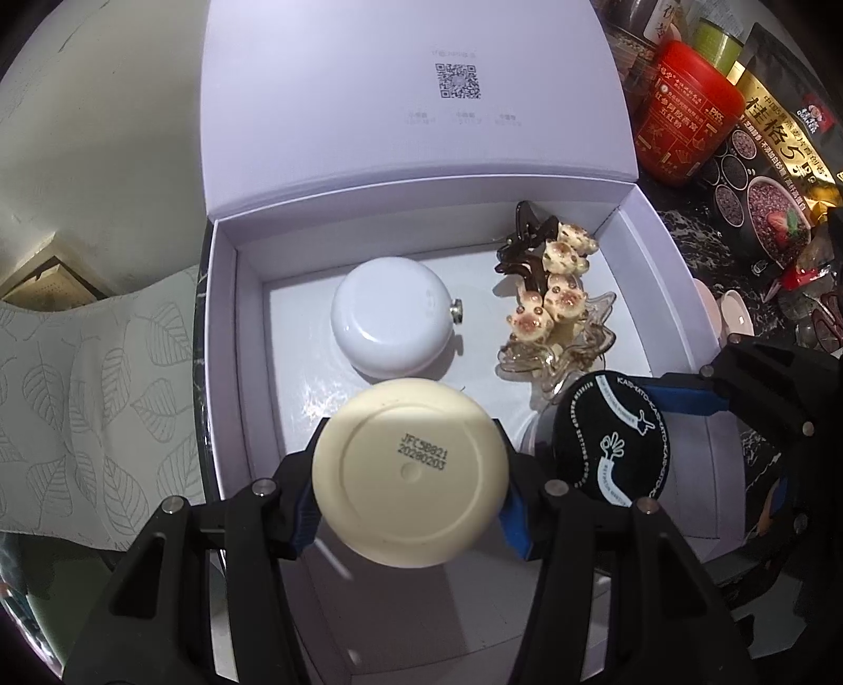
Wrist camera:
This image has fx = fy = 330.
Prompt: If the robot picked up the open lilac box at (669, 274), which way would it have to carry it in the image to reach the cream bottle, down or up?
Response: down

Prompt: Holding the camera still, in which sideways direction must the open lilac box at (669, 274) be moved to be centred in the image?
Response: left

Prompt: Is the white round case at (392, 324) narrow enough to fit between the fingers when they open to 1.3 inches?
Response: No

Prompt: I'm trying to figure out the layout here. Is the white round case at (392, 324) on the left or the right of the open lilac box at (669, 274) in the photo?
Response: left

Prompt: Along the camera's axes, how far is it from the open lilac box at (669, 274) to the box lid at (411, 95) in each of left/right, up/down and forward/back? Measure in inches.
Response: left: 5.7, up: 2.5 and back: 1.2

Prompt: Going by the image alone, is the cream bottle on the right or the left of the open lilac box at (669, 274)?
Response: left

